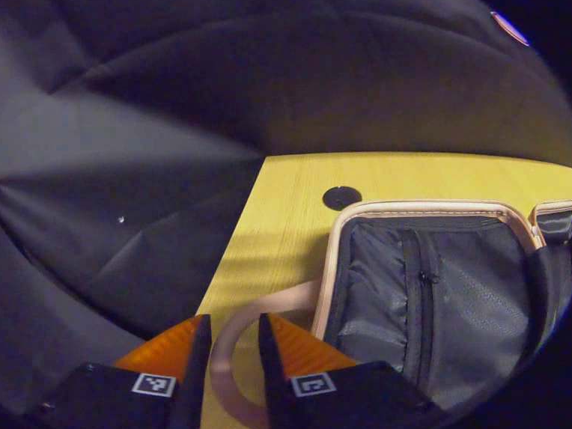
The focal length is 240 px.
Q: What's the distance from my viewpoint to the worktop at pixel (281, 234)? Answer in a sentence.
A: The camera is separated from the worktop at pixel (281, 234) by 30.4 cm.
Q: Which is farther away in this picture, point (338, 43) or the suitcase handle at pixel (224, 354)? Answer in a sentence.
A: Of point (338, 43) and the suitcase handle at pixel (224, 354), the more distant from the viewpoint is point (338, 43).
Q: What's the z-distance of point (281, 339) from the camera? Answer in a sentence.
A: The distance between the lens and point (281, 339) is 10.8 cm.
Q: How far is point (257, 250) to the worktop at pixel (281, 234)? Answer in a sentence.
A: The Euclidean distance from point (257, 250) to the worktop at pixel (281, 234) measures 3.8 cm.
Q: Which is nearest the camera out of point (225, 42) and point (199, 176)? Answer in a sentence.
A: When point (225, 42) and point (199, 176) are compared by distance to the camera, the closer is point (225, 42).
Q: depth of point (81, 90)
Answer in a sentence.
A: Point (81, 90) appears at a camera distance of 21.0 cm.
